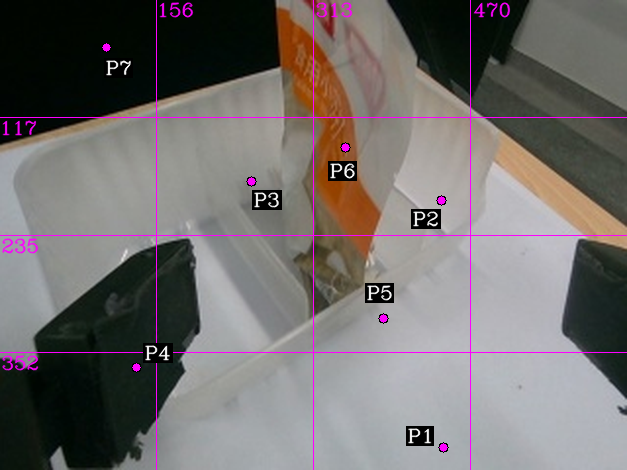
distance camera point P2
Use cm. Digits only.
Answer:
30.1
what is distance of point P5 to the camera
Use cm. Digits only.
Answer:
26.4
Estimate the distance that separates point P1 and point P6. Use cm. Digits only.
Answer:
16.3
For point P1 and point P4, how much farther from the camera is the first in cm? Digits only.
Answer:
14.8
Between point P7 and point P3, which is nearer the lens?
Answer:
point P3
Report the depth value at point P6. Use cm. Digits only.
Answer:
18.0
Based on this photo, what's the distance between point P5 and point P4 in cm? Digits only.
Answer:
21.0
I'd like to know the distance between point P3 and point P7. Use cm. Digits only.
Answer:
103.3
